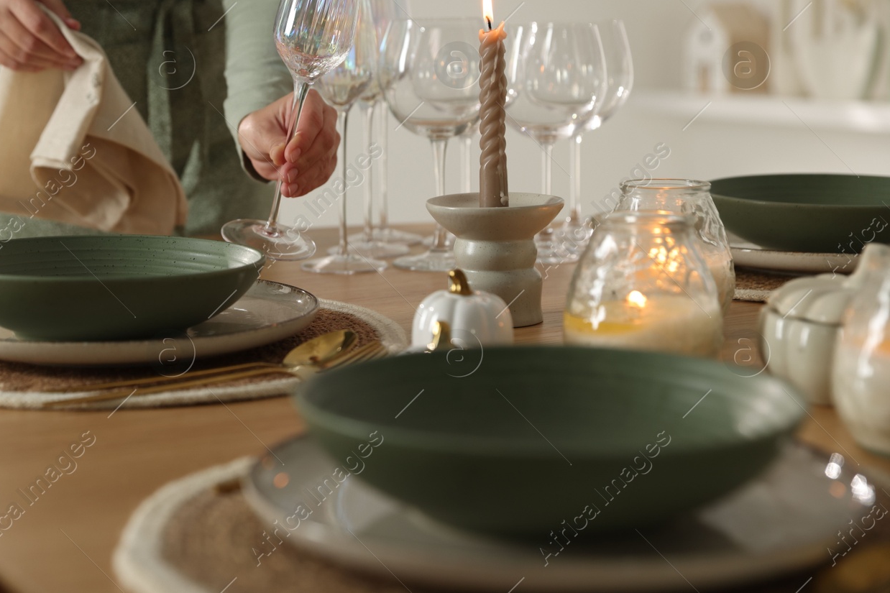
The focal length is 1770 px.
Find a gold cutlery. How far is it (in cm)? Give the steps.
Position in the image: (290, 364)
Opposite edges: (46, 406), (382, 346)
Size in pixels = √((382 − 46)² + (406 − 346)²) = 341 px
Physical size ≈ 21.1 cm
Distance = focal length × physical size / size in pixels = 1770 × 21.1 / 341 = 109.5 cm
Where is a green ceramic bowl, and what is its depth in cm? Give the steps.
Position in the image: (551, 432)
Opposite edges: (309, 425), (786, 435)
Size in pixels = √((786 − 309)² + (435 − 425)²) = 477 px
Physical size ≈ 22.1 cm
Distance = focal length × physical size / size in pixels = 1770 × 22.1 / 477 = 82.0 cm
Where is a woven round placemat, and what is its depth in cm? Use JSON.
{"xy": [63, 383], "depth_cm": 107.1}
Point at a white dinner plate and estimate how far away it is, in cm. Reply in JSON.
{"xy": [192, 341], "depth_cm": 109.7}
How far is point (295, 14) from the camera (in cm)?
133.9
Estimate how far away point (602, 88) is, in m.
1.52
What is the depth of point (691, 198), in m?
1.17
